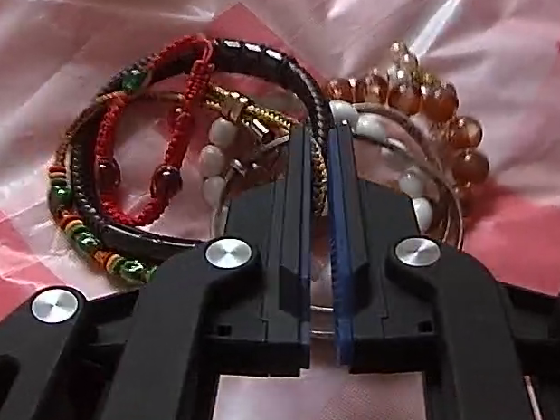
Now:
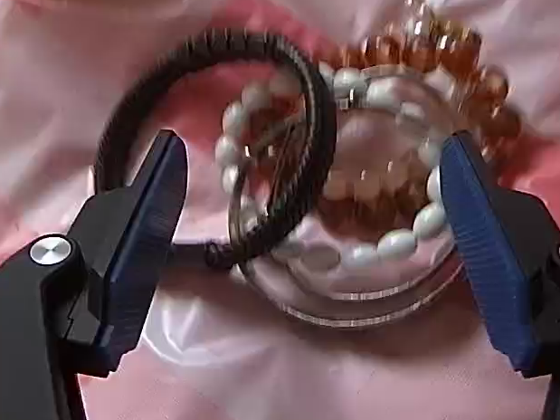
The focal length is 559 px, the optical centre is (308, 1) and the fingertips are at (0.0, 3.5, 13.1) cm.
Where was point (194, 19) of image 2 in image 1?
[186, 27]
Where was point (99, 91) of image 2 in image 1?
[83, 80]
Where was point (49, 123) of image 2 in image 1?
[24, 102]
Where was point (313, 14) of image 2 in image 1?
[303, 44]
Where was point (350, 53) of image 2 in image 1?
[340, 86]
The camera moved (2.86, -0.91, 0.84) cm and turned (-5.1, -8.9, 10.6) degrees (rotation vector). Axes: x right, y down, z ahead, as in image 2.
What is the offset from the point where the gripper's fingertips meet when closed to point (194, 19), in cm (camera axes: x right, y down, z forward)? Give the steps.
In image 1: (186, 27)
Lens distortion: small
With the camera's turn undone = (186, 27) rotated by (5.1, 8.9, -10.6) degrees = (276, -9)
Disparity in x = 276 - 194 = 82 px
Pixels from centre = 276 - 308 = -32 px
Depth = (focal length × move right - pixels from centre × move ahead) / disparity = (559 × 2.86 - (-32) × 0.84) / 82 = (1598.74 - (-26.88)) / 82 = 1625.62 / 82 = 19.8 cm
Right of the camera = (x - centre x) × depth / focal length = (194 - 308) × 19.8 / 559 = -4.0 cm
Down from the camera = (y - centre y) × depth / focal length = (19 - 1) × 19.8 / 559 = 0.6 cm
Offset = (right, down, depth) - fingertips = (-4.0, 0.6, 19.8) - (0.0, 3.5, 13.1) = (-4.0, -2.9, 6.7) cm
Between the fingers? no
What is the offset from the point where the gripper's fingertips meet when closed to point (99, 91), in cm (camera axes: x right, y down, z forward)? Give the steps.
In image 1: (83, 80)
Lens distortion: significant, but it mostly cancels in the depth
With the camera's turn undone = (83, 80) rotated by (5.1, 8.9, -10.6) degrees = (193, 57)
Disparity in x = 193 - 99 = 94 px
Pixels from centre = 193 - 308 = -115 px
Depth = (focal length × move right - pixels from centre × move ahead) / disparity = (559 × 2.86 - (-115) × 0.84) / 94 = (1598.74 - (-96.6)) / 94 = 1695.34 / 94 = 18.0 cm
Right of the camera ≈ -7.2 cm
Down from the camera ≈ 3.1 cm
Offset = (right, down, depth) - fingertips = (-7.2, 3.1, 18.0) - (0.0, 3.5, 13.1) = (-7.2, -0.4, 4.9) cm
Between the fingers? no
